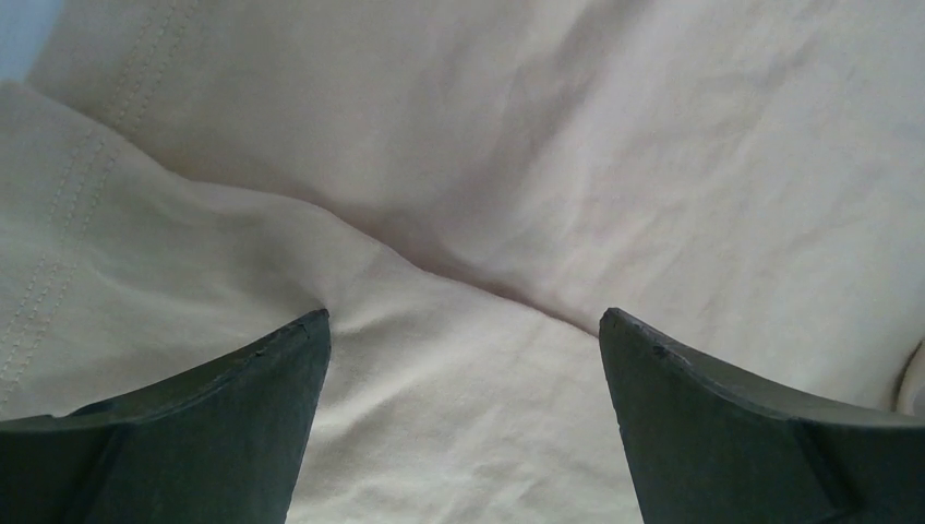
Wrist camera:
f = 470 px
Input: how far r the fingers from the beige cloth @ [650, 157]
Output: around 0.090 m
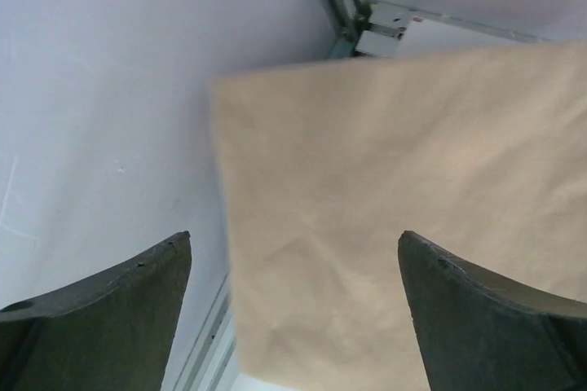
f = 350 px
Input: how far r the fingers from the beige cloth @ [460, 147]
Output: around 0.160 m
